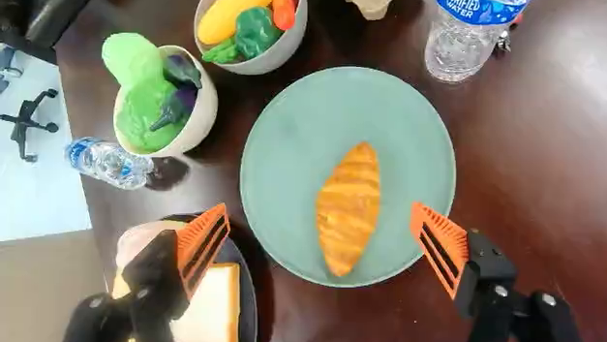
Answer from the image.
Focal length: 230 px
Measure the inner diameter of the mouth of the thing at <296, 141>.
24 cm

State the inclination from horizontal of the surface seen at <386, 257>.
16°

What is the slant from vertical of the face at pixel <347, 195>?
81°

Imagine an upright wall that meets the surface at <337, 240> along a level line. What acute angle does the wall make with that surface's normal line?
21°

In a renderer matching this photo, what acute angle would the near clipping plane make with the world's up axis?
66°

